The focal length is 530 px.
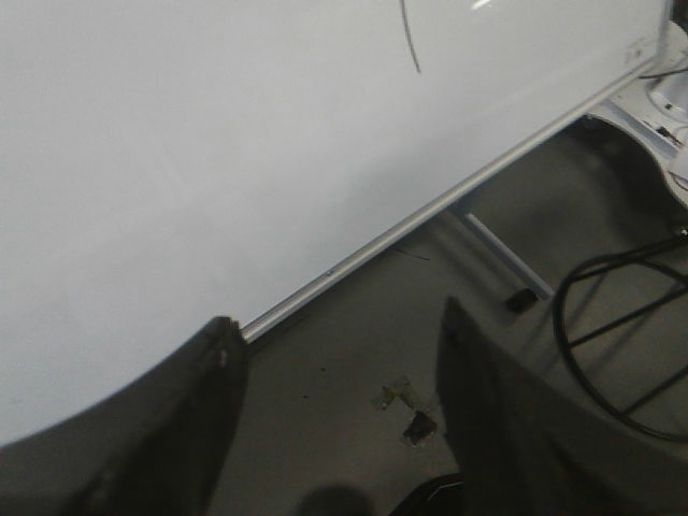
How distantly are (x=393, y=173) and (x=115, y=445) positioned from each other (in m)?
0.443

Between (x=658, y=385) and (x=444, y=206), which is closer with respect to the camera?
(x=444, y=206)

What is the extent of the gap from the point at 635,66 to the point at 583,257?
2.726 feet

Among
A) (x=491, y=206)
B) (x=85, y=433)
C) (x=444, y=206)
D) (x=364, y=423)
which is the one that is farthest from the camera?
(x=491, y=206)

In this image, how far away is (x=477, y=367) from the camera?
3.76 inches

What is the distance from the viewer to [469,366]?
99 mm

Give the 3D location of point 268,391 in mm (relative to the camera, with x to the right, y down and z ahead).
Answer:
(-164, 337, 1131)

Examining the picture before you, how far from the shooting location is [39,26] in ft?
0.941

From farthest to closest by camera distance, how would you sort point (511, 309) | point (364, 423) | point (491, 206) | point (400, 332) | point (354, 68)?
point (491, 206) > point (511, 309) > point (400, 332) > point (364, 423) > point (354, 68)

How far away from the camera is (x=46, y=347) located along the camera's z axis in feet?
1.131

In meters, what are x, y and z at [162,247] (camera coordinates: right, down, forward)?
(-0.129, 0.010, 0.374)

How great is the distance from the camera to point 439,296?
52.33 inches

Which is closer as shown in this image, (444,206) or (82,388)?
(82,388)

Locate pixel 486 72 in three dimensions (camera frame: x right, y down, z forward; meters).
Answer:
(0.142, -0.162, 0.530)

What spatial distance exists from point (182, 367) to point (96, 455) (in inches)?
1.06

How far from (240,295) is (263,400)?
755 mm

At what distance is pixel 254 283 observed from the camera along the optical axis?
43.7 centimetres

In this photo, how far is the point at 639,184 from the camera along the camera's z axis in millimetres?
1645

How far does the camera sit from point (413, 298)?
51.71 inches

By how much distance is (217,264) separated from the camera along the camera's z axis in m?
0.407

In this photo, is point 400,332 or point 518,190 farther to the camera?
point 518,190

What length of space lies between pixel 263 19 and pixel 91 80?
12.1cm

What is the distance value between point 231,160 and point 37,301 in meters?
0.155
